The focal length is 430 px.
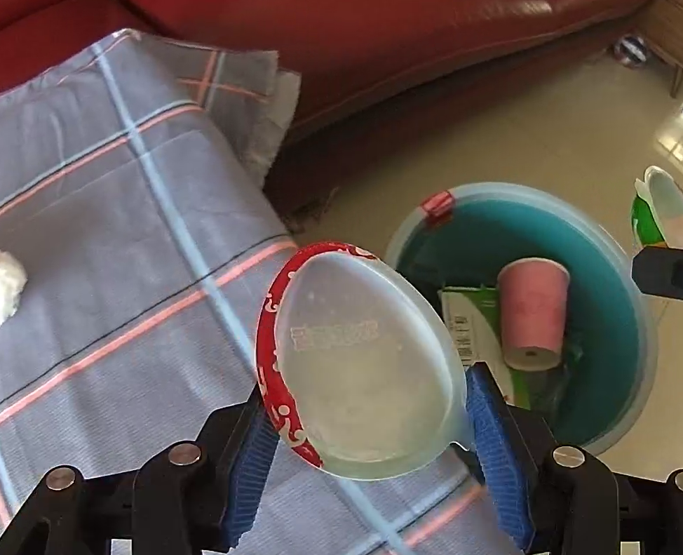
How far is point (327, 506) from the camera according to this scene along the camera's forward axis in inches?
6.77

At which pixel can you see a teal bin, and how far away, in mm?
[617, 317], 320 mm

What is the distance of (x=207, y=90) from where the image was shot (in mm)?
413

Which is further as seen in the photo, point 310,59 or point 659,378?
point 659,378

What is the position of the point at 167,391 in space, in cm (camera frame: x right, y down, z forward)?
(-8.5, 5.5, 19.3)

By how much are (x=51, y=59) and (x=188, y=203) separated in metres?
0.47

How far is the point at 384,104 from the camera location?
608 millimetres

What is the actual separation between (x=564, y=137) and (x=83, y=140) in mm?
1148

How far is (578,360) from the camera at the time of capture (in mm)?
347

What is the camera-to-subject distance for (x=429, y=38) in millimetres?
555

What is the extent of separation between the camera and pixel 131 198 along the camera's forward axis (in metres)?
0.25

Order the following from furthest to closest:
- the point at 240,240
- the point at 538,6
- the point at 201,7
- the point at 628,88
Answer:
the point at 628,88 > the point at 538,6 > the point at 201,7 > the point at 240,240

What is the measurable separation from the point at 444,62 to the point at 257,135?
341 millimetres

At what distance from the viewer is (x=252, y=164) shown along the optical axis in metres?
0.46

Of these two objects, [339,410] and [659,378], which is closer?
[339,410]

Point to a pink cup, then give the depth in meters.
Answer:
[533,313], 0.339 meters

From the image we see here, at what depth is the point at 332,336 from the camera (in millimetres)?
125

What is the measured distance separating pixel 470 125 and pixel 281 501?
3.384ft

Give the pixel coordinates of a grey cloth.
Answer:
(91, 260)

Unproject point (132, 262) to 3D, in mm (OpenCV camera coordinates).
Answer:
(-120, -8, 227)
